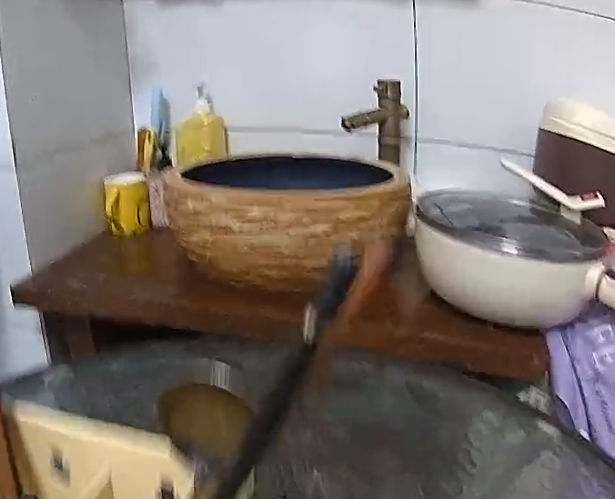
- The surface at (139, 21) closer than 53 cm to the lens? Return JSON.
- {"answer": false}
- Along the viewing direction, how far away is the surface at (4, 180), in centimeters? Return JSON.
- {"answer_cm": 81.5}
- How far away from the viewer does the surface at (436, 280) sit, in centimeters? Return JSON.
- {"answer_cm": 74.5}
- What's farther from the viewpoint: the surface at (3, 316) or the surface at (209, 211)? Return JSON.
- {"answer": "surface at (3, 316)"}
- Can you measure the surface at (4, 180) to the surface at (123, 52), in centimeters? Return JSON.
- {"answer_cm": 43.8}
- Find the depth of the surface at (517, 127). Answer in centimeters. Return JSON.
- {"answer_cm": 102.2}
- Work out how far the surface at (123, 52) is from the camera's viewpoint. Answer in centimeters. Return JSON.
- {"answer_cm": 110.6}
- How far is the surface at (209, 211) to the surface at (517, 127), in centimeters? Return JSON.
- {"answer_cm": 64.1}
